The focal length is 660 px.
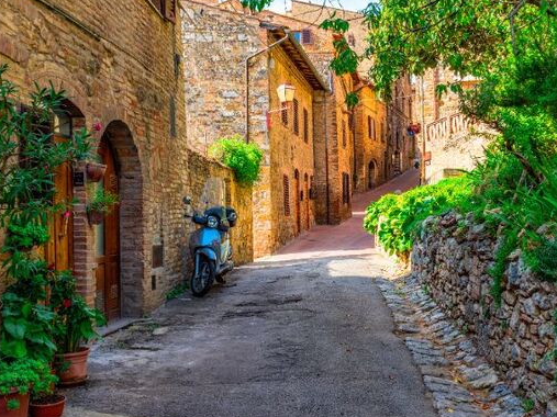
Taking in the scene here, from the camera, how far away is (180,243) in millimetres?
9828

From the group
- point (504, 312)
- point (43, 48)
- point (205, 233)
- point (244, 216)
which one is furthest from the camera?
point (244, 216)

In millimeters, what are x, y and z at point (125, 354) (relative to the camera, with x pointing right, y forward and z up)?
(-1341, 5897, -1291)

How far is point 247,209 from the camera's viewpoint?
15.6 meters

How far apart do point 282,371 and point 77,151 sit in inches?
89.6

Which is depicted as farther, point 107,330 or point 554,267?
point 107,330

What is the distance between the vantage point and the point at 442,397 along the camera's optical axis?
4.42 metres

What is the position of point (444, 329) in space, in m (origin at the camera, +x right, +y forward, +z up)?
(1.68, 6.61, -1.23)

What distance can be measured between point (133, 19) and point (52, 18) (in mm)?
2197

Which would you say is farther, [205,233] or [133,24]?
[205,233]

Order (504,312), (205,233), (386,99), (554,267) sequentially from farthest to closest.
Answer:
1. (205,233)
2. (386,99)
3. (504,312)
4. (554,267)

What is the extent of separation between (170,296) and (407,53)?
456cm

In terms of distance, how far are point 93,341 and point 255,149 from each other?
963 centimetres

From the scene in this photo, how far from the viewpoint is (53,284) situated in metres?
4.85

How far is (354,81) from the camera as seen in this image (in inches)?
1172

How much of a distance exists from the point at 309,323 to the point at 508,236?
2.86 meters

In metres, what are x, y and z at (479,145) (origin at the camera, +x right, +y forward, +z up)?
(4.82, 15.65, 1.52)

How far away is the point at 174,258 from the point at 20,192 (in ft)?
18.7

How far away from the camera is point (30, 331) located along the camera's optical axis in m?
4.22

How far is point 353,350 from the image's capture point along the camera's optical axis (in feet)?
19.1

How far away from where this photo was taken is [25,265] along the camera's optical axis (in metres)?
4.07

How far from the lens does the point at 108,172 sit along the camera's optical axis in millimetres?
7686

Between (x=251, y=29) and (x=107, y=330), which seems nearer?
(x=107, y=330)
